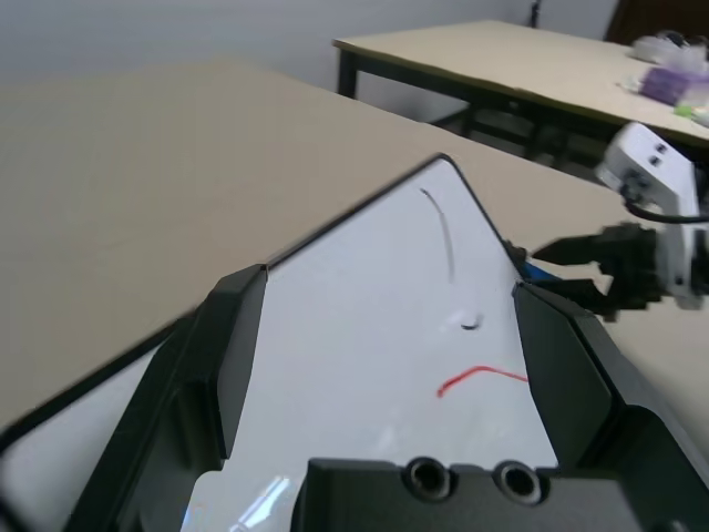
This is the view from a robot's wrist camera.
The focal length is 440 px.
the spot at column 579, row 443 to the spot at column 655, row 480 dist (inches) = 0.6
the spot at column 655, row 480 distance from lens (inches) = 2.9
d(the spot at column 198, row 379, the spot at column 597, row 427) (inches) = 2.9
the spot at column 158, row 405 depth (from camera) (inches) = 2.8
Euclidean the spot at column 189, row 386–the spot at column 170, row 401 (inches) = 0.2
